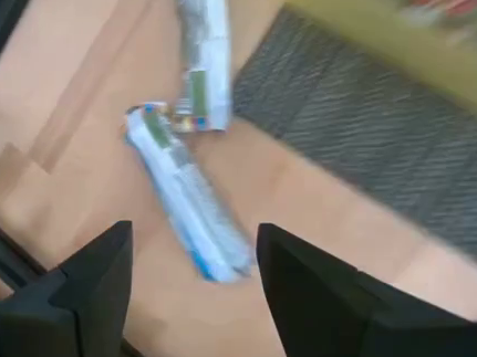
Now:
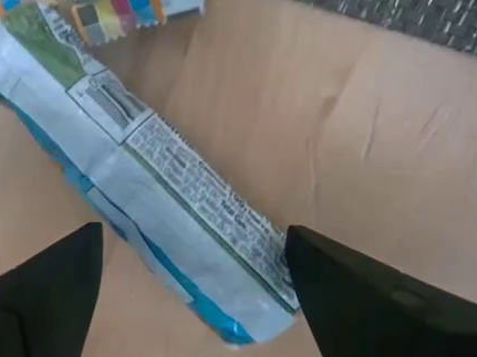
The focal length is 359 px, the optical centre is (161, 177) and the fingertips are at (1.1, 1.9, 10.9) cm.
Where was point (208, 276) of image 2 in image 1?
[200, 242]
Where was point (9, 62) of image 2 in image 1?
[141, 133]
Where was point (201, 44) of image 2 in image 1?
[223, 144]
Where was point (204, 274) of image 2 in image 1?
[199, 240]
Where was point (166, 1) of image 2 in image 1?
[211, 124]
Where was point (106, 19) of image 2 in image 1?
[186, 123]
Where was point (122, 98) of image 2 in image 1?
[185, 157]
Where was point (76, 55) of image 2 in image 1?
[168, 135]
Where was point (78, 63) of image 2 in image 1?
[172, 140]
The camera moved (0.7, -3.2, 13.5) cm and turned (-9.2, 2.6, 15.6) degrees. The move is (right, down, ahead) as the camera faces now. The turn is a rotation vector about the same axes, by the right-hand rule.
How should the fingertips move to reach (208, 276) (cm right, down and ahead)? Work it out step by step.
Match in image 1: (200, 242)
Lens distortion: small
With the camera's turn undone = (200, 242) rotated by (9.2, -2.6, -15.6) degrees = (191, 174)
Disparity in y = 174 − 276 = -102 px
Pixels from centre = 174 − 177 = -3 px
Depth = (focal length × move down − pixels from centre × move ahead) / disparity = (359 × (-3.2) − (-3) × 13.5) / (-102) = (-1148.8 − (-40.5)) / (-102) = -1108.3 / (-102) = 10.9 cm
Right of the camera = (x − centre x) × depth / focal length = (208 − 161) × 10.9 / 359 = 1.4 cm
Down from the camera = (y − centre y) × depth / focal length = (276 − 177) × 10.9 / 359 = 3.0 cm
Offset = (right, down, depth) − fingertips = (1.4, 3.0, 10.9) − (1.1, 1.9, 10.9) = (0.3, 1.1, 0.0) cm
Would the fingertips close on that exact spot? maybe
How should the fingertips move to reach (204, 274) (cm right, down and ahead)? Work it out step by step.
Match in image 1: (199, 240)
Lens distortion: small
With the camera's turn undone = (199, 240) rotated by (9.2, -2.6, -15.6) degrees = (190, 172)
Disparity in y = 172 − 274 = -102 px
Pixels from centre = 172 − 177 = -5 px
Depth = (focal length × move down − pixels from centre × move ahead) / disparity = (359 × (-3.2) − (-5) × 13.5) / (-102) = (-1148.8 − (-67.5)) / (-102) = -1081.3 / (-102) = 10.6 cm
Right of the camera = (x − centre x) × depth / focal length = (204 − 161) × 10.6 / 359 = 1.3 cm
Down from the camera = (y − centre y) × depth / focal length = (274 − 177) × 10.6 / 359 = 2.9 cm
Offset = (right, down, depth) − fingertips = (1.3, 2.9, 10.6) − (1.1, 1.9, 10.9) = (0.2, 1.0, -0.3) cm
Would the fingertips close on that exact spot? yes
